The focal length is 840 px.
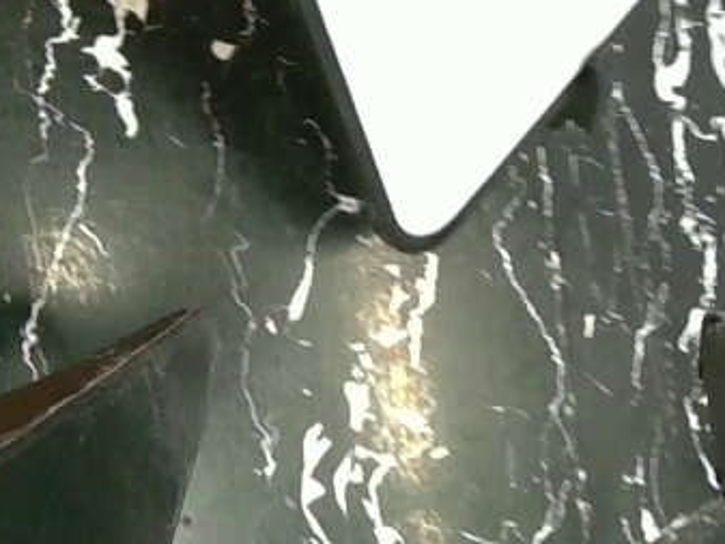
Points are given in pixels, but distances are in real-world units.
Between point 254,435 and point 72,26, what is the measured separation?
0.391 feet

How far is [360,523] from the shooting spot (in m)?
0.261

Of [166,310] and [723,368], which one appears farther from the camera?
[166,310]

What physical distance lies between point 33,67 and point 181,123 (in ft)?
0.126

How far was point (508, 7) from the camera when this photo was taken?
21.8cm

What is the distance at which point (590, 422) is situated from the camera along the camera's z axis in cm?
30.7

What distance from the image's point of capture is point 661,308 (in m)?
0.326

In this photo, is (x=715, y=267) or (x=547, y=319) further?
(x=715, y=267)

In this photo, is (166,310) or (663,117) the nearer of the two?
(166,310)

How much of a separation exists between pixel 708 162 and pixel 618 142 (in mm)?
55

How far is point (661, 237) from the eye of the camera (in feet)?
1.069

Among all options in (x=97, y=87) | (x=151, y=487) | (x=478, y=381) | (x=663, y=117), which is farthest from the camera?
(x=663, y=117)

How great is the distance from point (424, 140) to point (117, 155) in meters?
0.080

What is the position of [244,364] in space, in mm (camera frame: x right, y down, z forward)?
(-32, 26, 242)

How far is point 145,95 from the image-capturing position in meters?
0.227

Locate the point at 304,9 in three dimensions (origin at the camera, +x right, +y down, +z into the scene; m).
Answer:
(-0.011, -0.052, 0.167)

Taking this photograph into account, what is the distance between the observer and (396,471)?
267 mm

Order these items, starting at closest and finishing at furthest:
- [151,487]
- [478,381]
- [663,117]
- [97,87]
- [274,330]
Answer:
[151,487] < [97,87] < [274,330] < [478,381] < [663,117]

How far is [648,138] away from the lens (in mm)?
321

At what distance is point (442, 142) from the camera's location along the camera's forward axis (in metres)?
0.222

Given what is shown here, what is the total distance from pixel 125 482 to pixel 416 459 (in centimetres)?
16.4

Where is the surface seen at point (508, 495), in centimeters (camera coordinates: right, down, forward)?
(5.1, 7.7, 28.9)

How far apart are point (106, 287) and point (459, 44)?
109mm
